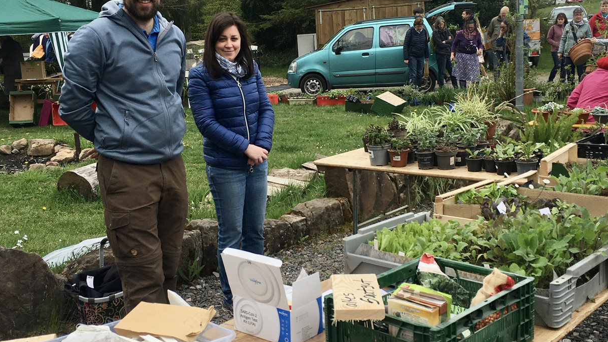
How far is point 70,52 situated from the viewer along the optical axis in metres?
2.60

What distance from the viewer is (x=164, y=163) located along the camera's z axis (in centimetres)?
282

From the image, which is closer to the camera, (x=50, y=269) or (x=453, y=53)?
(x=50, y=269)

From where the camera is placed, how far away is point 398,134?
4981 millimetres

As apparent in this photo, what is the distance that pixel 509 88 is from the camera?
9433 mm

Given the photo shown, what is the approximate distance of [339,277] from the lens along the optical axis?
1.90 metres

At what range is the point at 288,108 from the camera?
1146 centimetres

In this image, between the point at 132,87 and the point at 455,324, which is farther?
the point at 132,87

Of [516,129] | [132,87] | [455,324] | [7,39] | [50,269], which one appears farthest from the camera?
[7,39]

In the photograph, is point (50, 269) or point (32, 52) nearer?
point (50, 269)

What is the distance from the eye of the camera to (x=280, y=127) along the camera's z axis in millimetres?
9128

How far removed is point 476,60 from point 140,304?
10410 mm

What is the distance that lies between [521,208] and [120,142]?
72.2 inches

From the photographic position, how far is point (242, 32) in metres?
3.36

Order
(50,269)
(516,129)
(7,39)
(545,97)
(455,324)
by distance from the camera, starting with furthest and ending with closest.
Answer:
(7,39) > (545,97) > (516,129) > (50,269) > (455,324)

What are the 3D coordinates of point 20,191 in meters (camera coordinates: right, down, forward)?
(-2.71, 0.19, 5.92)

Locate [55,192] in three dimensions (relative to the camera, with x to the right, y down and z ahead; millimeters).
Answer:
(-2284, 195, 5688)

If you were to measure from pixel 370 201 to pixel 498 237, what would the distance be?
3563 mm

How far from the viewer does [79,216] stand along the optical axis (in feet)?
16.7

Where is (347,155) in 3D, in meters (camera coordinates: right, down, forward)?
(0.36, -0.13, 5.09)

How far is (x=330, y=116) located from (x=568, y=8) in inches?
497

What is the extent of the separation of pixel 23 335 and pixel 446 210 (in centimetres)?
229

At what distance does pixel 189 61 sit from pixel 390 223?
14502 millimetres
